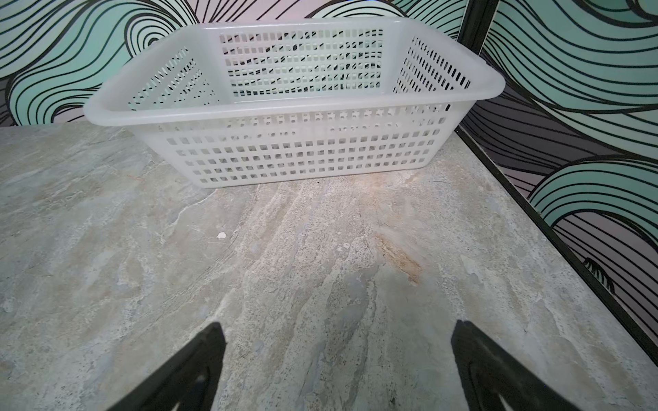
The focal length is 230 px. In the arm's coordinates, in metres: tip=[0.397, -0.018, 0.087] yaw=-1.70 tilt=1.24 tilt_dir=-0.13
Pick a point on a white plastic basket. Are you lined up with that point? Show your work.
White plastic basket: pixel (295, 107)
Going straight down, the gripper lands at: (332, 378)
Offset right in the image ~ -0.032 m
Offset up in the image ~ 0.142 m
Image right, in the arm's axes = (cos(yaw), sin(yaw)) = (cos(-1.70), sin(-1.70)) = (-0.129, -0.992)
Image up, in the arm's axes = (-sin(yaw), cos(yaw)) = (0.992, -0.129)
Move = offset right * image right + offset up * image up = -0.032 * (-0.129, -0.992) + 0.142 * (0.992, -0.129) = (0.145, 0.013) m
New position = tip + move = (0.397, -0.018) + (0.145, 0.013) = (0.542, -0.005) m
Length of the move = sqrt(0.145**2 + 0.013**2) = 0.146 m
Lined up (within 0.02 m)? 0.146 >= 0.02, so no
